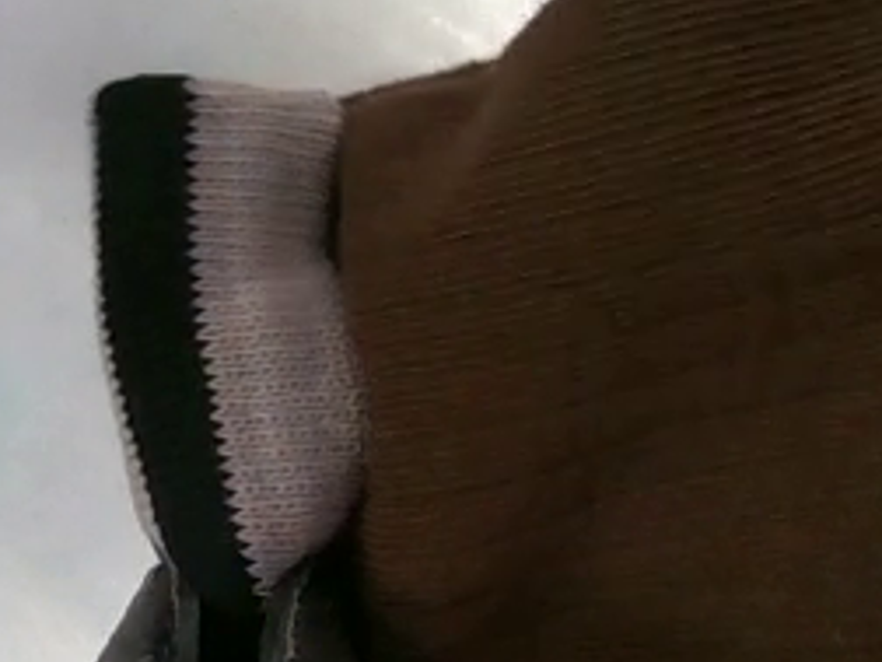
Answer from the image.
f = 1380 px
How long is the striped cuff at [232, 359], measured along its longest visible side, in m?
Around 0.051 meters long.
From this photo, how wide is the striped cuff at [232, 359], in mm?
I'd estimate 24 millimeters.
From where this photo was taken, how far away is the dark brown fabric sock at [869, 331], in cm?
It's 11.8 centimeters away.
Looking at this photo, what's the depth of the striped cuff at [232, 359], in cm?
About 13.3 centimeters.
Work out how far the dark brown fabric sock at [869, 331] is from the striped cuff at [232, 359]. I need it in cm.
roughly 5.7 centimeters
